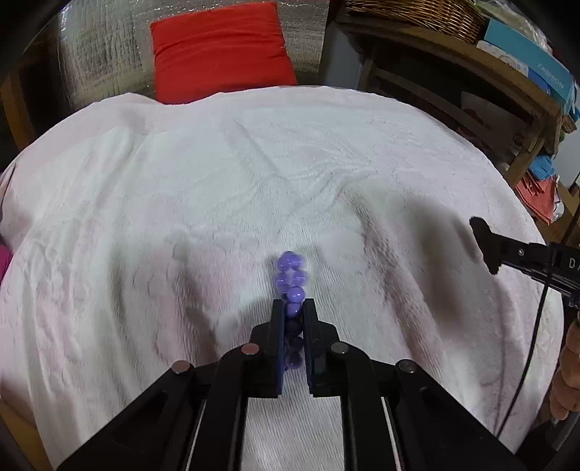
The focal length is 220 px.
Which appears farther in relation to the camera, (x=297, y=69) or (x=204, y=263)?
(x=297, y=69)

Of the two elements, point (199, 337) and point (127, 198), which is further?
point (127, 198)

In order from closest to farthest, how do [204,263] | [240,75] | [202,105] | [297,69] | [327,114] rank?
[204,263] < [327,114] < [202,105] < [240,75] < [297,69]

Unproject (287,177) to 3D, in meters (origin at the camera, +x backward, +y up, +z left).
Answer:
(-0.199, 0.066, 0.002)

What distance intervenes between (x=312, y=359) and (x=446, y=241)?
17.8 cm

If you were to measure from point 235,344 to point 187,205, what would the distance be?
124 mm

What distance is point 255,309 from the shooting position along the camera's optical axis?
0.131 m

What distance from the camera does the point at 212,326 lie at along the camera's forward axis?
4.88 inches

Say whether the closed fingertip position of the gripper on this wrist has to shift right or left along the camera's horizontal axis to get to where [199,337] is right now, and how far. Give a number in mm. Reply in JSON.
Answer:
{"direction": "left", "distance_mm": 55}

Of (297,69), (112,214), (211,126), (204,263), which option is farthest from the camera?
(297,69)

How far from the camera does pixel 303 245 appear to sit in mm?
156

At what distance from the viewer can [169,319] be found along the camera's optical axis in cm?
12.4

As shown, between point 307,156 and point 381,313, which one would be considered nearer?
point 381,313

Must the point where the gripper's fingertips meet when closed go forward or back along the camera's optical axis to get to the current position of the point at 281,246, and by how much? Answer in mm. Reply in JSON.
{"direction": "forward", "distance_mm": 24}

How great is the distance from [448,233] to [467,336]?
10.1 centimetres

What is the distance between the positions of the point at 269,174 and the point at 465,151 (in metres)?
0.415

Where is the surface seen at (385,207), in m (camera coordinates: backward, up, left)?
(-0.183, 0.037, -0.085)

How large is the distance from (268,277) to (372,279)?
0.071 m

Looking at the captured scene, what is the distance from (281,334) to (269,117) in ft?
1.002

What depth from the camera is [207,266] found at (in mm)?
143

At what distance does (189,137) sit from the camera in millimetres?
254

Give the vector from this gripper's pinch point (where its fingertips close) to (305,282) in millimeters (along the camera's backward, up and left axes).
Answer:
(-9, 14, -10)

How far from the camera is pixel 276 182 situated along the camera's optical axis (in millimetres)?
195

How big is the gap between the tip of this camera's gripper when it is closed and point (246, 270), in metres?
0.037

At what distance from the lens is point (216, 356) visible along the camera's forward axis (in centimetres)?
11.5

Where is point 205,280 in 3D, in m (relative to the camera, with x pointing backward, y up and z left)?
(-0.138, -0.020, 0.055)

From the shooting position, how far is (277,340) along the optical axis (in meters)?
0.084
